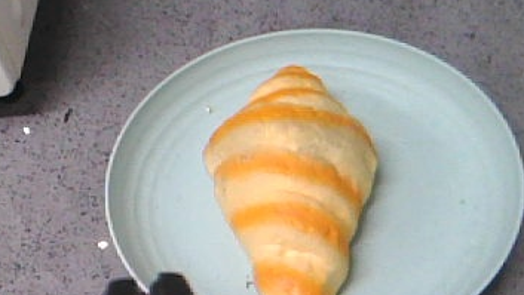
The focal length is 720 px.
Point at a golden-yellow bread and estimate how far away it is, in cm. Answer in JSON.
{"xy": [290, 163], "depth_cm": 33.7}
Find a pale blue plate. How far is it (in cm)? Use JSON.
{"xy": [441, 220], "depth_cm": 35.0}
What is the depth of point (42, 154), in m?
0.438
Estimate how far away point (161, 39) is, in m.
0.487
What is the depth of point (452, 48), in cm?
42.7
